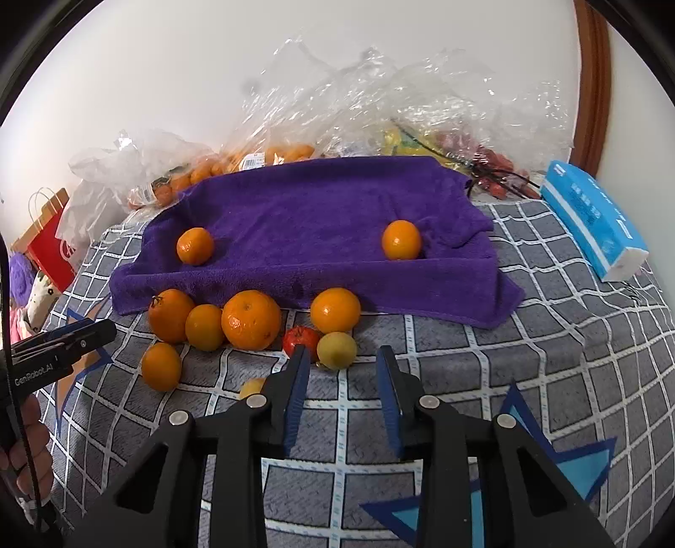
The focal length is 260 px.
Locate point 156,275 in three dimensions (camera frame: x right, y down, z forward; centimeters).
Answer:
(-16.5, -1.0, 18.8)

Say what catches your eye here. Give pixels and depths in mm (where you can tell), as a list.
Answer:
- small red fruit (301, 340)
- blue tissue pack (591, 224)
- purple towel (321, 219): 269 mm
- yellow fruit (336, 350): 149 mm

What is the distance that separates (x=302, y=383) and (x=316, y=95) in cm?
40.9

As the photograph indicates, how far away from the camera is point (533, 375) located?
124 mm

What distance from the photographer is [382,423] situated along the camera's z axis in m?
0.131

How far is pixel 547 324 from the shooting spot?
15.4 cm

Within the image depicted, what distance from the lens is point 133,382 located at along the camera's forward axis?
0.491 ft

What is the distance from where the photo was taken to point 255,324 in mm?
158

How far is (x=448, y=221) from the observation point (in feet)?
0.747

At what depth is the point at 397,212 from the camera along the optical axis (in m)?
0.266

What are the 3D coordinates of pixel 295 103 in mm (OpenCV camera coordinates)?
(-74, -290, 332)

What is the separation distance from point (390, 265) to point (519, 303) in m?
0.112

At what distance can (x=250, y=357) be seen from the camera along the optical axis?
0.166m

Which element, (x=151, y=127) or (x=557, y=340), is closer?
(x=557, y=340)

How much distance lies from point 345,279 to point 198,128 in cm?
48.3

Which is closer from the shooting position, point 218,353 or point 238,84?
point 218,353

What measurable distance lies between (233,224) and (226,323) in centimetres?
16.8

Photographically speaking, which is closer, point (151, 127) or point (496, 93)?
point (496, 93)
